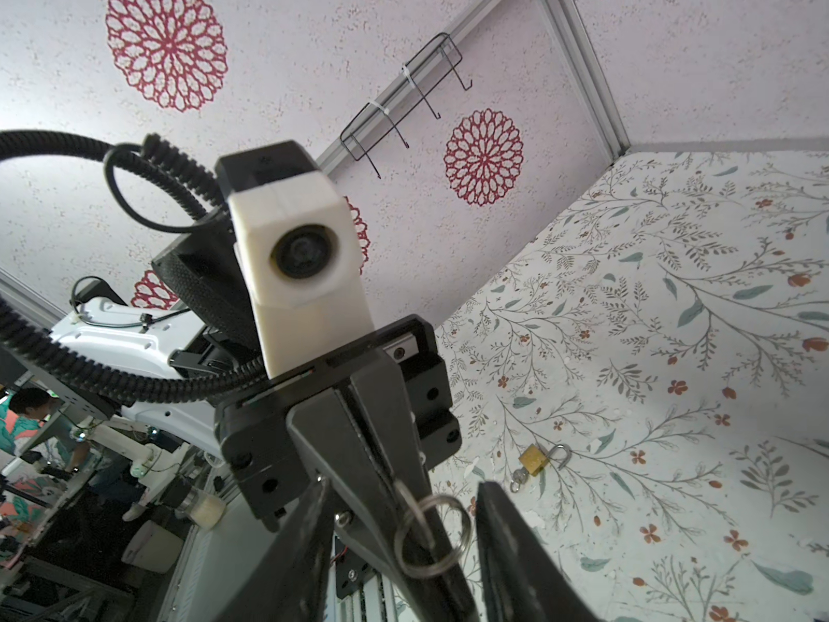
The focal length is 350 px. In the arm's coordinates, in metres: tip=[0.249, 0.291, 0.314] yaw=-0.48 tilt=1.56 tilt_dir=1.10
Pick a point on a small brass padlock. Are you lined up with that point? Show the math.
Small brass padlock: pixel (534, 458)
Spot straight below the gripper: (418, 514)
Offset right in the image ≈ -0.032 m (as if seen from straight overhead; perspective puts the point's pixel right of the landing spot)
Offset up in the image ≈ 0.207 m
Image right, in the arm's axes = (cos(yaw), sin(yaw)) = (cos(-0.48), sin(-0.48)) = (0.887, -0.462)
Image up, in the arm's axes = (-sin(yaw), cos(yaw)) = (0.462, 0.887)
Move = offset right * image right + offset up * image up = -0.032 * (0.887, -0.462) + 0.207 * (0.462, 0.887) = (0.067, 0.198) m
Goal = tip + move = (0.249, 0.291) + (0.067, 0.198) = (0.316, 0.489) m
Length of the move = sqrt(0.067^2 + 0.198^2) = 0.209 m
Lined up (within 0.02 m)? 0.209 >= 0.02, so no
